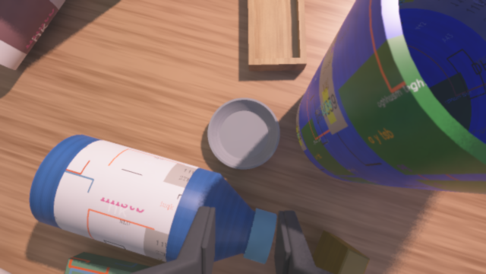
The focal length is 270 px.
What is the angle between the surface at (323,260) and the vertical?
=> 0 deg
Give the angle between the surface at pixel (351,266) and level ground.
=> 0 deg
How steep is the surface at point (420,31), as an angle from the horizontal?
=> 89 deg
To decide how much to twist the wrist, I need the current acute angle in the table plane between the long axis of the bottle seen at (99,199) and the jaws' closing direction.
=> 13 deg
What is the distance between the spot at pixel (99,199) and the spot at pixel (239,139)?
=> 4 in
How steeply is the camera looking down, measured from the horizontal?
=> 81 deg
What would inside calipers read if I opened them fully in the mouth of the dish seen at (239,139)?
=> 2 in
